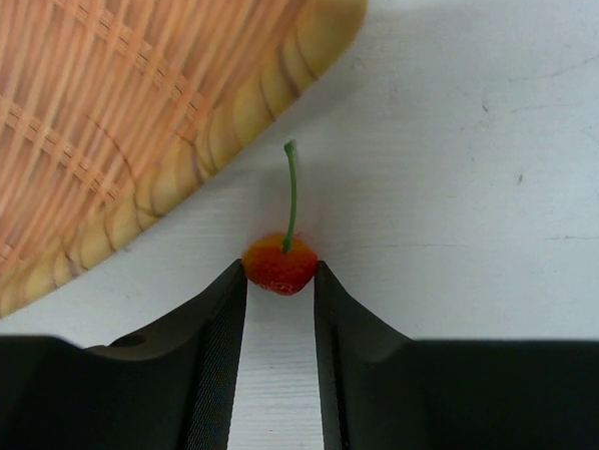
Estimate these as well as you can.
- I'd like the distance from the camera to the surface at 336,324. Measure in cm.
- approximately 8.7 cm
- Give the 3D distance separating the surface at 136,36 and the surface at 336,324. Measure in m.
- approximately 0.083 m
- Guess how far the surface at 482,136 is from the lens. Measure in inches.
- approximately 4.8 in
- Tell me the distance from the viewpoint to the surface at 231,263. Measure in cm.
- approximately 14.6 cm
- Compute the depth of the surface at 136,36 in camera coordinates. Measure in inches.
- approximately 3.7 in
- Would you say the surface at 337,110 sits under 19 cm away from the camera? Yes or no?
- yes
